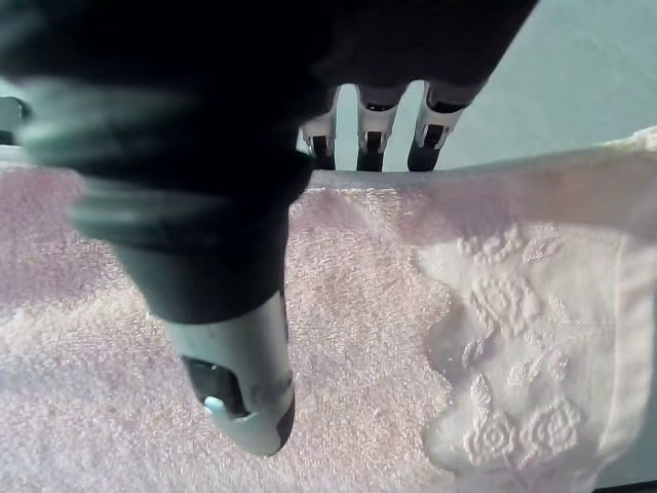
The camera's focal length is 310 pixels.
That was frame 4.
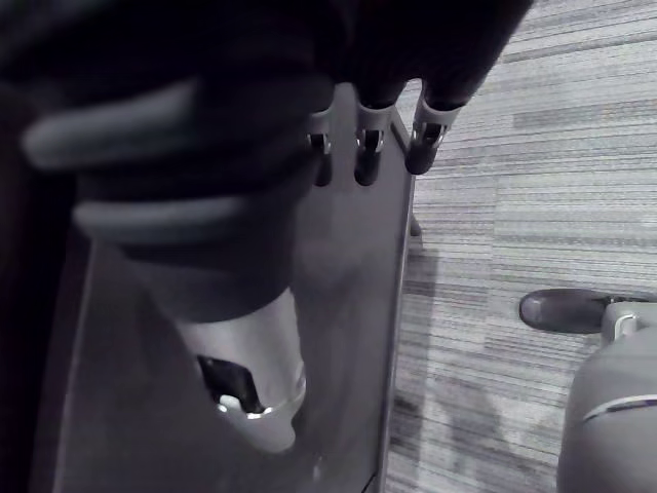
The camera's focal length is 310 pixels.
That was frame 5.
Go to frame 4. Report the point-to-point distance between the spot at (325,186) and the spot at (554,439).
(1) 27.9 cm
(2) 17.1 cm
(2) 17.1 cm
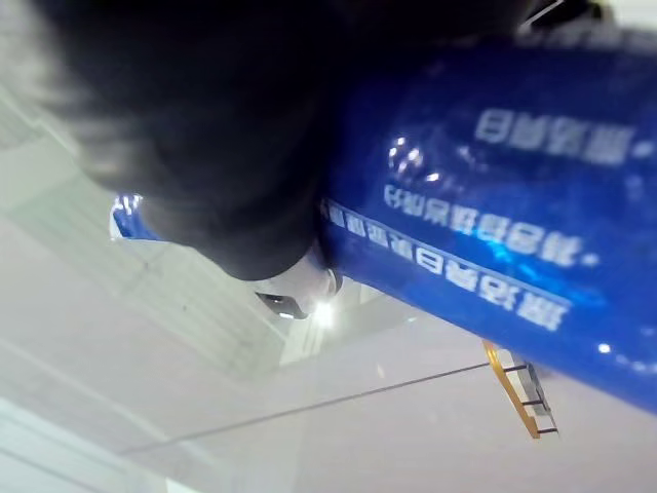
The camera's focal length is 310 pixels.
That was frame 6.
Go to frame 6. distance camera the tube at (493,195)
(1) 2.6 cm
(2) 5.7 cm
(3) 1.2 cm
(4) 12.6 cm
(2) 5.7 cm
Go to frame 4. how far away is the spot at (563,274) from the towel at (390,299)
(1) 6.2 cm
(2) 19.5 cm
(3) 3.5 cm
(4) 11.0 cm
(4) 11.0 cm
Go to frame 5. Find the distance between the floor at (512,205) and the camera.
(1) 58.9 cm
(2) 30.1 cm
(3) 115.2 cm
(1) 58.9 cm
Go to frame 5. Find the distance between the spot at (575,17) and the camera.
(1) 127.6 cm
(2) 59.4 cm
(2) 59.4 cm
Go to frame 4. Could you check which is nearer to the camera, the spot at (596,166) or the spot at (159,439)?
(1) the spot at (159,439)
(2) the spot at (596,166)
(1) the spot at (159,439)
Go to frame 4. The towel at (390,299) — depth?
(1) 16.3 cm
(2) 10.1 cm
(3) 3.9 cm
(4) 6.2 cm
(1) 16.3 cm
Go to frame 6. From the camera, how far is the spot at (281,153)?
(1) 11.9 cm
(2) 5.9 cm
(2) 5.9 cm
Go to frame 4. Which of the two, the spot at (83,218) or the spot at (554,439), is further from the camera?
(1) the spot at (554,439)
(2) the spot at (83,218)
(1) the spot at (554,439)
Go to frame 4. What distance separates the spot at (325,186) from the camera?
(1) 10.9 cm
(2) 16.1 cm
(2) 16.1 cm
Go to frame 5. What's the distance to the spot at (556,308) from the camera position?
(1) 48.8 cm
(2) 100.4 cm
(1) 48.8 cm
